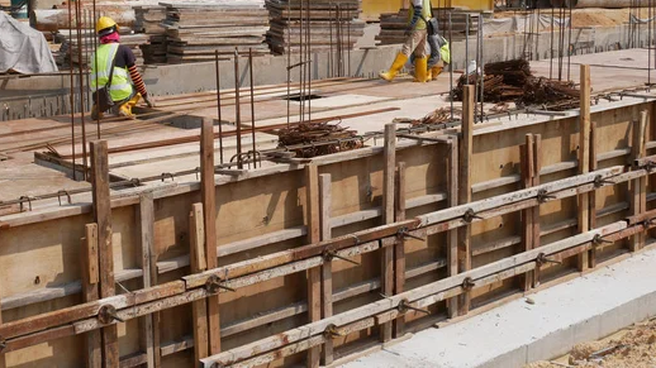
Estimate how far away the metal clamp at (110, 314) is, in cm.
718.0
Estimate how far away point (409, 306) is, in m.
9.297
